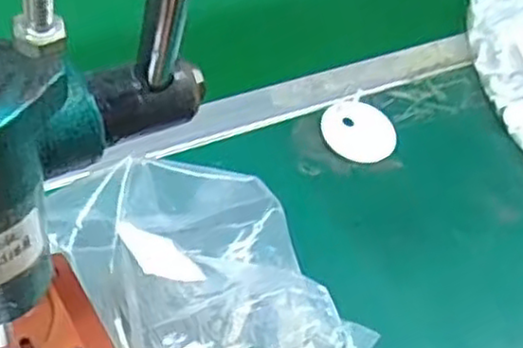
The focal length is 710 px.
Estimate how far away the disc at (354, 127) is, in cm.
59.8
